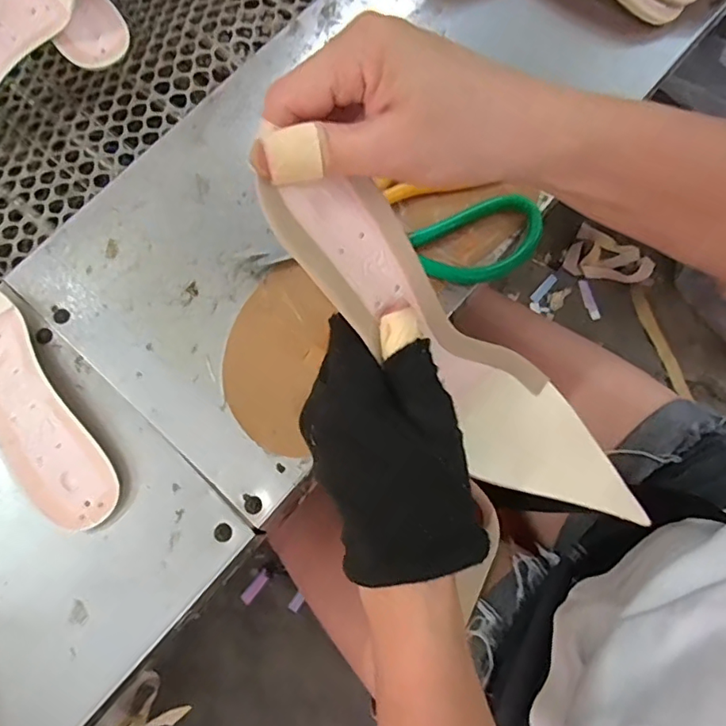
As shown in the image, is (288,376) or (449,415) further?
(288,376)

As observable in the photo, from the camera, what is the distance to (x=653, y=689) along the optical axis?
0.235 meters

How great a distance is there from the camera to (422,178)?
0.697ft

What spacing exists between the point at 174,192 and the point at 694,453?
1.418 feet

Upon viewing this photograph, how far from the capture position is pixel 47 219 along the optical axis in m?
0.378

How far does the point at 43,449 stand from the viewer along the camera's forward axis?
12.22 inches

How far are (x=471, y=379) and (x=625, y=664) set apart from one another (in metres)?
0.164

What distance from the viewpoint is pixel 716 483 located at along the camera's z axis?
0.400m

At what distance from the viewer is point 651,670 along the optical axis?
24.6 cm

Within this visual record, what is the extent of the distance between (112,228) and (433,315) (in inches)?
9.29

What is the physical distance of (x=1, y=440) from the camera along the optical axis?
307 millimetres

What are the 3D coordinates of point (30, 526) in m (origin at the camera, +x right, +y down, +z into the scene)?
(-0.195, 0.096, 0.313)

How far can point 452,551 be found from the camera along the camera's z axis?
217 mm

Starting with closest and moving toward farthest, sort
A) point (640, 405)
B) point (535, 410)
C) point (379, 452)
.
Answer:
point (379, 452) → point (535, 410) → point (640, 405)

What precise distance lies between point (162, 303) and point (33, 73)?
0.786 feet

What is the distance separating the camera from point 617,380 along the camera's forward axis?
1.525ft

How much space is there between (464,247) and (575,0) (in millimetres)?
224

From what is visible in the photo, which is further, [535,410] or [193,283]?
[193,283]

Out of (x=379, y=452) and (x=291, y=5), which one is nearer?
(x=379, y=452)

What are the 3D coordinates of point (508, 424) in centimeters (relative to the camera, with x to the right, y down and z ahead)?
(7.3, 3.1, 26.7)

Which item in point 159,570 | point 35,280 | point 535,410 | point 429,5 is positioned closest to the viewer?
point 535,410

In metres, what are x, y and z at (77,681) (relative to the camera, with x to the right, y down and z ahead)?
(-0.156, 0.174, 0.293)

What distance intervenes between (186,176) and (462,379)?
23.9 cm
